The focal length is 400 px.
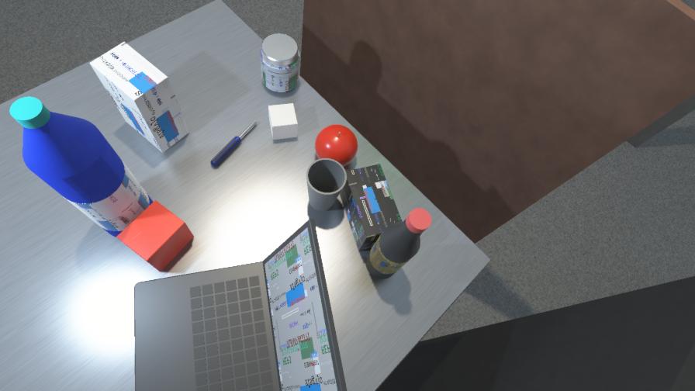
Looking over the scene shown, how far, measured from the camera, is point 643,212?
1956 mm

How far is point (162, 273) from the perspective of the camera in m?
0.67

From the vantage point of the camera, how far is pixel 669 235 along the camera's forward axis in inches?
75.79

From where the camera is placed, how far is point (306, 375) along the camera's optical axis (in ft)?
1.77

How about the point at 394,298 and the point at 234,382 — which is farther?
the point at 394,298

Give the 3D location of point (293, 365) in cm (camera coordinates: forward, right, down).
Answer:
(57.4, -7.8, 24.5)

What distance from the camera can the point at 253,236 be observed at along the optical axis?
0.72 metres

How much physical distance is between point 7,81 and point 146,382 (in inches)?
72.16

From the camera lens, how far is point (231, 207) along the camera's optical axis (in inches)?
28.88

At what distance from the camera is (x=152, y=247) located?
2.011ft

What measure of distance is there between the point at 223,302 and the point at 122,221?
0.662ft

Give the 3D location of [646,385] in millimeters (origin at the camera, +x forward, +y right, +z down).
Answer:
(402, 302, 191)

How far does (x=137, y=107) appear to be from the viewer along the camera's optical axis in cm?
62.7

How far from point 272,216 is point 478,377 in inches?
19.51

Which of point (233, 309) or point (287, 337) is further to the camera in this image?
point (233, 309)

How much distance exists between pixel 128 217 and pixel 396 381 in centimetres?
96.8

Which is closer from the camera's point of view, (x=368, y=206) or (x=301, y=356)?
(x=301, y=356)

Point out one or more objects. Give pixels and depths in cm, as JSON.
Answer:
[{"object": "box", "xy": [142, 95], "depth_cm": 61.9}, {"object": "cup", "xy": [325, 181], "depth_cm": 75.0}, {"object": "block", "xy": [283, 121], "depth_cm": 76.7}]
